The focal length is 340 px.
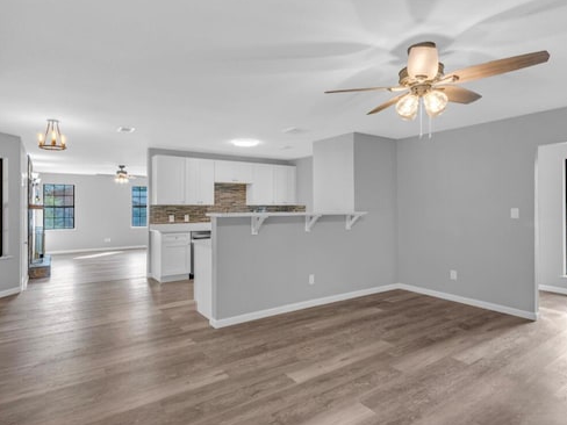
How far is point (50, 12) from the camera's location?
5.86 ft

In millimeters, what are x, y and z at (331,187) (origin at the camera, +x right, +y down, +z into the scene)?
(737, -392, 5390)

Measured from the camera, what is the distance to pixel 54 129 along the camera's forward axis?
4.15 m

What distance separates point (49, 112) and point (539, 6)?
434 centimetres

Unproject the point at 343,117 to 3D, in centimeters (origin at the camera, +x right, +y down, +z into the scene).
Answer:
(72, -116, 422)

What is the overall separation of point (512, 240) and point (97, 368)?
473 centimetres

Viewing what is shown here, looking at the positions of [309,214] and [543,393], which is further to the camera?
[309,214]

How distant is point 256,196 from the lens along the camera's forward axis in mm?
7121

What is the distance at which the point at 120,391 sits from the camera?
2.39m

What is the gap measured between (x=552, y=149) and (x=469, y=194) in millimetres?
1894

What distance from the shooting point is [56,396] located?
230cm

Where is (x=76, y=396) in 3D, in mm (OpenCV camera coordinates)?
(-1470, 1302, 2315)

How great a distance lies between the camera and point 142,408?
2.21 metres

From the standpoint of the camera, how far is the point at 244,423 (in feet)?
6.92

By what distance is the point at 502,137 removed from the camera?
4.43 meters

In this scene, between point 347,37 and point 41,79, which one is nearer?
point 347,37

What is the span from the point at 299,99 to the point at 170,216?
4.08 m

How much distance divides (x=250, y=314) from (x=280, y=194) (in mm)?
3816

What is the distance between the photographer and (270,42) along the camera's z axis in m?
2.25

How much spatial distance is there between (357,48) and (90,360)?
10.8 ft

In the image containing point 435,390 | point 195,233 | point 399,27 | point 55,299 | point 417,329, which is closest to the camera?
point 399,27

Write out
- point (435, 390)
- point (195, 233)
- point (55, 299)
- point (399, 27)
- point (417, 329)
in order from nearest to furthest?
point (399, 27), point (435, 390), point (417, 329), point (55, 299), point (195, 233)

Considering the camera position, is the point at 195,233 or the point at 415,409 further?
the point at 195,233
